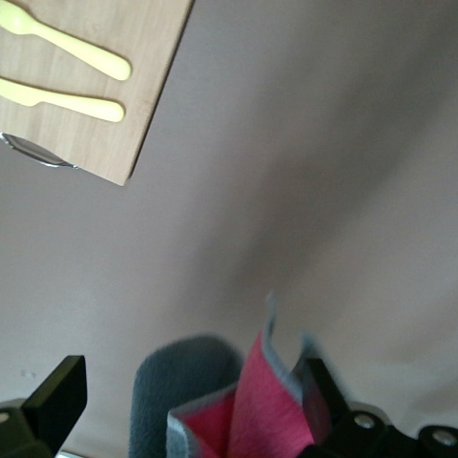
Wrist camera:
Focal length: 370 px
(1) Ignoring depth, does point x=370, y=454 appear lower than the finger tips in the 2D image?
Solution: Yes.
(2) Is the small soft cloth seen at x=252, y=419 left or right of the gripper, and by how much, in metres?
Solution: 0.024 m to the right.
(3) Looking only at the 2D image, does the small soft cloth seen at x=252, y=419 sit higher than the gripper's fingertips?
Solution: No.
